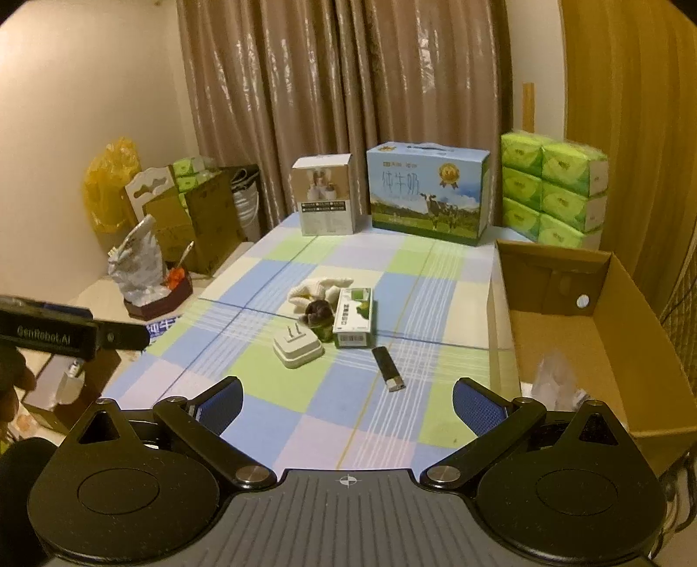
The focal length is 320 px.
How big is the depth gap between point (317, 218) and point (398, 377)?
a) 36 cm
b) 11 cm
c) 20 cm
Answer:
a) 36 cm
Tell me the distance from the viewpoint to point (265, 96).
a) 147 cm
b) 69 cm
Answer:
a) 147 cm
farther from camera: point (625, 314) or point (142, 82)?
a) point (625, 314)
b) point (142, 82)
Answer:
b) point (142, 82)
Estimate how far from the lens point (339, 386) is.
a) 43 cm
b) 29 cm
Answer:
a) 43 cm
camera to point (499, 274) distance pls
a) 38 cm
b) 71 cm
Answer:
a) 38 cm
